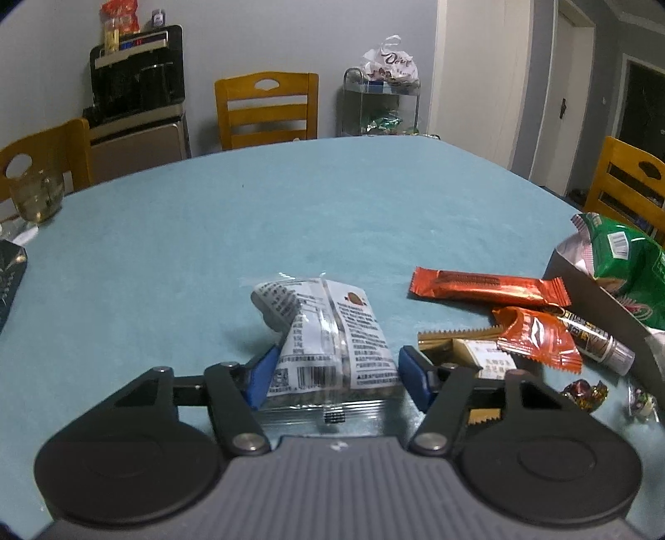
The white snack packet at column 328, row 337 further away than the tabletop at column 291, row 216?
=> No.
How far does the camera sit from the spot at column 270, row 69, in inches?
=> Around 45.0 in.
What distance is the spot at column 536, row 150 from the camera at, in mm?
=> Around 2079 mm.
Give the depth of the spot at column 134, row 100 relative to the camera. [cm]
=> Around 88.5 cm.
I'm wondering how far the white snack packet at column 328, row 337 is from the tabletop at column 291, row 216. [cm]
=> Around 21.0 cm.
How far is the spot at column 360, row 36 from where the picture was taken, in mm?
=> Around 1168 mm.
